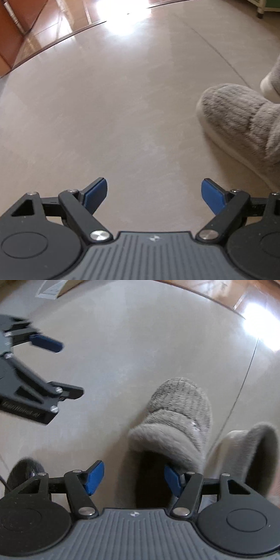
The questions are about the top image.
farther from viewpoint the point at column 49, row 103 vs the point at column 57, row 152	The point at column 49, row 103
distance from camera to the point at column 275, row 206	0.073 metres
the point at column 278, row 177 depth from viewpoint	0.165 metres
